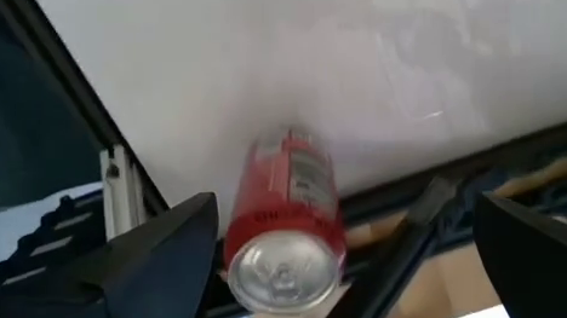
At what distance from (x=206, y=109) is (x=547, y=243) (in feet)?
0.824

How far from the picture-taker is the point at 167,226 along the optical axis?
8.4 centimetres

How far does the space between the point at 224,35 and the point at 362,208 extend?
17.4 centimetres

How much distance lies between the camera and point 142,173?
0.322 meters

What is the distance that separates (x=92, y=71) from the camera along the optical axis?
0.927 feet

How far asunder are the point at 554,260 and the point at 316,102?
9.11 inches

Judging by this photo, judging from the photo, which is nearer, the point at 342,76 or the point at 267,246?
the point at 267,246

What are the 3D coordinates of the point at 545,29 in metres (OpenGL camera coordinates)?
(0.189, 0.093, -0.262)

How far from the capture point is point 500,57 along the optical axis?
273 millimetres

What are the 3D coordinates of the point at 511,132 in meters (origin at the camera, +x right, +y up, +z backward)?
(0.185, 0.022, -0.302)

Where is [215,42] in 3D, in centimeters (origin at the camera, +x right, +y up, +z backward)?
(-4.6, 8.0, -27.2)

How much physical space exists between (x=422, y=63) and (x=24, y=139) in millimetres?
377

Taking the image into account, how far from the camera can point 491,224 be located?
9.6 cm

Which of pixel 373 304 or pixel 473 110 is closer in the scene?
pixel 373 304

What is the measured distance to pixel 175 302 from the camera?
84 millimetres

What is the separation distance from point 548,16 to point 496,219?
0.242 metres

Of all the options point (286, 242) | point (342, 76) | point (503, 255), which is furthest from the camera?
point (342, 76)

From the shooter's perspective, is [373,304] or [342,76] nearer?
[373,304]

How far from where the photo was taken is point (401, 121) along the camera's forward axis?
301 millimetres

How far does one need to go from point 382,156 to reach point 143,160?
0.619ft

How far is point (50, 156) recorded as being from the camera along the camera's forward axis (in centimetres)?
41.6

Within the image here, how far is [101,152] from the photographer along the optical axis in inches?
12.17

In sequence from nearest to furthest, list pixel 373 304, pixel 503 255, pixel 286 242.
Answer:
pixel 503 255, pixel 286 242, pixel 373 304
